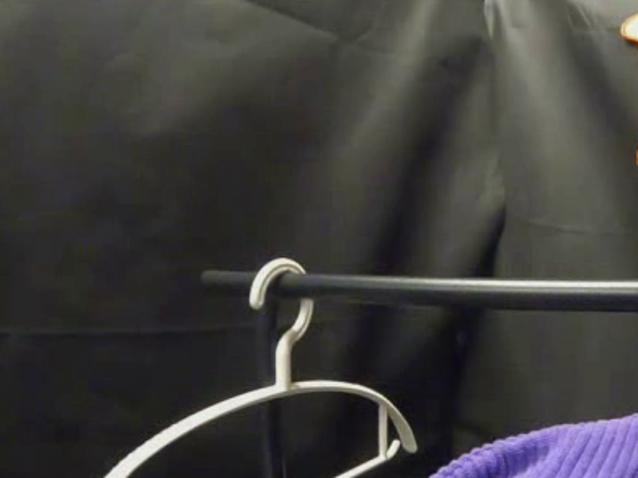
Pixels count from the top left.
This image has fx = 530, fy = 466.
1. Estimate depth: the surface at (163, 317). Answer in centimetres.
44.6
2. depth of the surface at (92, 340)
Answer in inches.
15.7
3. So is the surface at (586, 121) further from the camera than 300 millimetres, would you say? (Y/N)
Y
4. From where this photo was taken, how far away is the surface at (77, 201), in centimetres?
40.6
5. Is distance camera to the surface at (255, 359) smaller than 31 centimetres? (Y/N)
N
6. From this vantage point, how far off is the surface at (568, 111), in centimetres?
70.9
